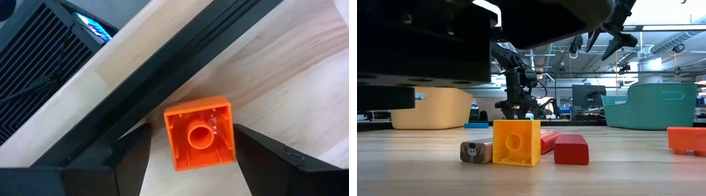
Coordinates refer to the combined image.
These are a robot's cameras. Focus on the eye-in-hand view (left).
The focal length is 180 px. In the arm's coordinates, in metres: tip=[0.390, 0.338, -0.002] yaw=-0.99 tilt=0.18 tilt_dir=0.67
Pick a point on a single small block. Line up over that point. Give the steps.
Single small block: at (200, 140)
Where the gripper would land: (192, 130)
Offset right in the image ≈ 0.003 m
Offset up in the image ≈ 0.001 m
Image right, in the arm's axes = (cos(yaw), sin(yaw)) = (cos(-0.99), sin(-0.99)) = (0.549, -0.836)
Image up, in the arm's axes = (-sin(yaw), cos(yaw)) = (0.836, 0.549)
Move = offset right × image right + offset up × image up = 0.003 × (0.549, -0.836) + 0.001 × (0.836, 0.549) = (0.002, -0.002) m
Goal = tip + move = (0.390, 0.338) + (0.002, -0.002) = (0.392, 0.336) m
Distance to move = √(0.002² + (-0.002)²) = 0.003 m
Already lined up (within 0.02 m)? 0.003 < 0.02, so yes
